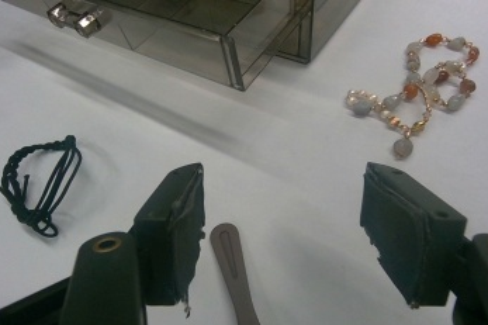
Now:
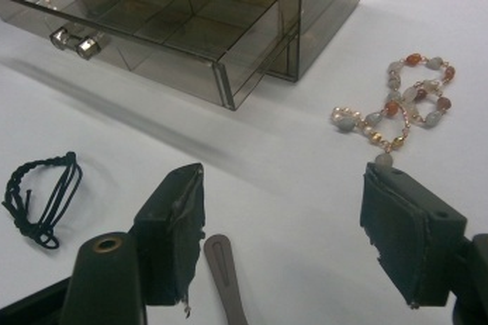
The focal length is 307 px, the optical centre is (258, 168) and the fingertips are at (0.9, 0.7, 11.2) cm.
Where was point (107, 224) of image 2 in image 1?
[108, 211]
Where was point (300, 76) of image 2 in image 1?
[312, 58]
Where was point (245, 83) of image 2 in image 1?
[252, 65]
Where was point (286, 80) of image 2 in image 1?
[297, 62]
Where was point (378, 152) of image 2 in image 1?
[397, 137]
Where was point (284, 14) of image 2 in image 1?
out of view
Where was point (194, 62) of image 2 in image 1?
[201, 37]
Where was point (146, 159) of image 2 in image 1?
[150, 144]
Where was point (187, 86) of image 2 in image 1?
[193, 65]
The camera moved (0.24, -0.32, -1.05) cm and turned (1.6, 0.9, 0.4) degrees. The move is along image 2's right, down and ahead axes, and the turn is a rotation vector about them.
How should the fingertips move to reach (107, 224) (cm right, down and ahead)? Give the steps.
In image 1: (108, 211)
Lens distortion: small
Without the rotation = (108, 211) rotated by (-1.6, -0.9, -0.4) degrees = (102, 221)
Parallax in x = 102 − 107 = -5 px, too small to triangulate
Depth ≈ 16.5 cm
Right of the camera = (x − centre x) × depth ÷ focal length = (107 − 258) × 16.5 ÷ 307 = -8.1 cm
Down from the camera = (y − centre y) × depth ÷ focal length = (224 − 168) × 16.5 ÷ 307 = 3.0 cm
From the fingertips = (right, down, depth) − fingertips = (-8.1, 3.0, 16.5) − (0.9, 0.7, 11.2) = (-9.0, 2.3, 5.3) cm
Between the fingers? no
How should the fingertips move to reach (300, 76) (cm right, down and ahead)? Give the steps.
In image 1: (312, 58)
Lens distortion: small
Without the rotation = (312, 58) rotated by (-1.6, -0.9, -0.4) degrees = (306, 68)
Parallax in y = 68 − 76 = -8 px, too small to triangulate
Depth ≈ 21.8 cm
Right of the camera = (x − centre x) × depth ÷ focal length = (300 − 258) × 21.8 ÷ 307 = 3.0 cm
Down from the camera = (y − centre y) × depth ÷ focal length = (76 − 168) × 21.8 ÷ 307 = -6.5 cm
From the fingertips = (right, down, depth) − fingertips = (3.0, -6.5, 21.8) − (0.9, 0.7, 11.2) = (2.1, -7.2, 10.6) cm
Between the fingers? no
